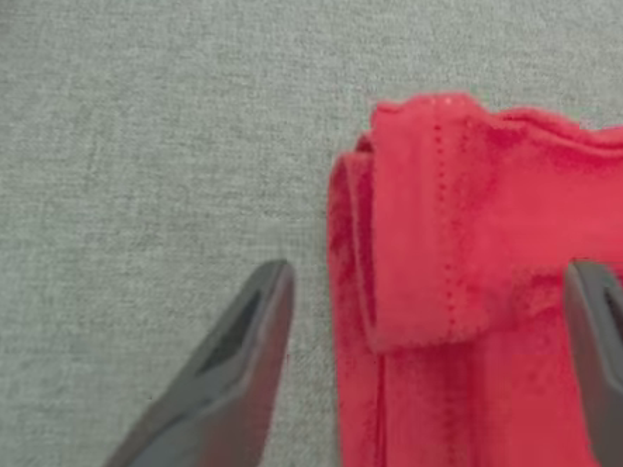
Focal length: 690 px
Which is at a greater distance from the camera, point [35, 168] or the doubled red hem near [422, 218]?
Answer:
Point [35, 168].
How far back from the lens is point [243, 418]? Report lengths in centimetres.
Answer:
About 8.3 centimetres.
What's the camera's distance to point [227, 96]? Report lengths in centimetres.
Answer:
About 17.1 centimetres.
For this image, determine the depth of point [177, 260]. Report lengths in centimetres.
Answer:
About 14.6 centimetres.
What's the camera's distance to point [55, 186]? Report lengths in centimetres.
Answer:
About 15.4 centimetres.
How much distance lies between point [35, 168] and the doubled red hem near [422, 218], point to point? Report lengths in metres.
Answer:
About 0.091 metres.
